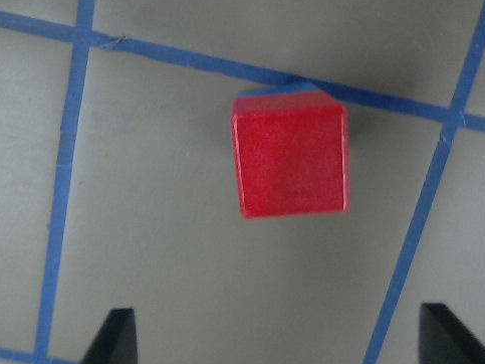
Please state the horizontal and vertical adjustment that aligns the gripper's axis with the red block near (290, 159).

Right: 0.9 centimeters, up: 4.9 centimeters

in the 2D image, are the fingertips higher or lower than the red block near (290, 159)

Lower

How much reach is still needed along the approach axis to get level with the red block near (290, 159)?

Approx. 4.6 centimeters

